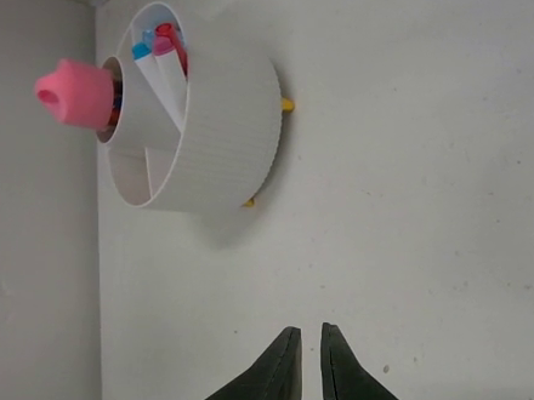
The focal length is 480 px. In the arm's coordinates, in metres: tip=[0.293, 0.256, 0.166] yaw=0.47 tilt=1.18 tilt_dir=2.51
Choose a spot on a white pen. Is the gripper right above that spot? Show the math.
White pen: pixel (141, 52)
Where the gripper would land: (522, 326)
Error right in the image ≈ -0.181 m
Error up in the image ≈ 0.178 m
Image right, in the arm's axes = (cos(yaw), sin(yaw)) = (cos(0.47), sin(0.47)) = (0.892, 0.453)
Image up, in the arm's axes = (-sin(yaw), cos(yaw)) = (-0.453, 0.892)
Move = error right × image right + error up × image up = -0.181 × (0.892, 0.453) + 0.178 × (-0.453, 0.892) = (-0.242, 0.077) m
Target = tip + move = (0.293, 0.256) + (-0.242, 0.077) = (0.051, 0.333) m
Length of the move = √((-0.242)² + 0.077²) = 0.254 m
Lined up (within 0.02 m)? 0.254 ≥ 0.02, so no
